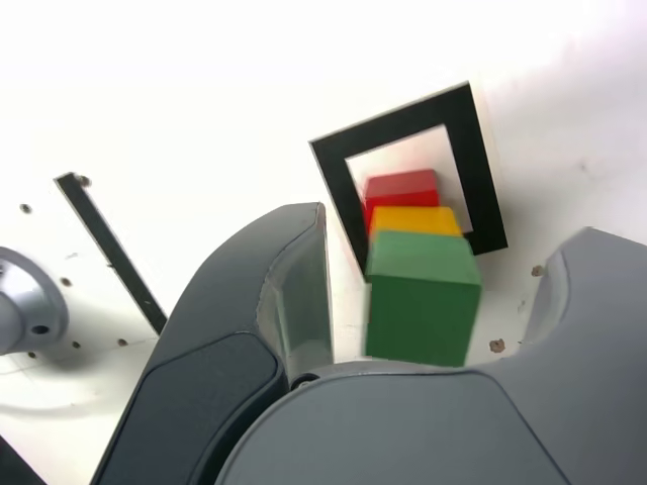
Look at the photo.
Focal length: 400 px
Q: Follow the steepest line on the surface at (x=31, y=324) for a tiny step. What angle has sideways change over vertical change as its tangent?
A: 55 deg
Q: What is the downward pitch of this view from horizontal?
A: 63 deg
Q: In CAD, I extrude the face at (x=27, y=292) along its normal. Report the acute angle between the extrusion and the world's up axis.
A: 32 deg
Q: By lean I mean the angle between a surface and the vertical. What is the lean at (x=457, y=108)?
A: 89 deg
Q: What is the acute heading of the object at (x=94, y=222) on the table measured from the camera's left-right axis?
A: 67 deg
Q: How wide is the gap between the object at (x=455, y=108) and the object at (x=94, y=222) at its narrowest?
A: 17.2 cm
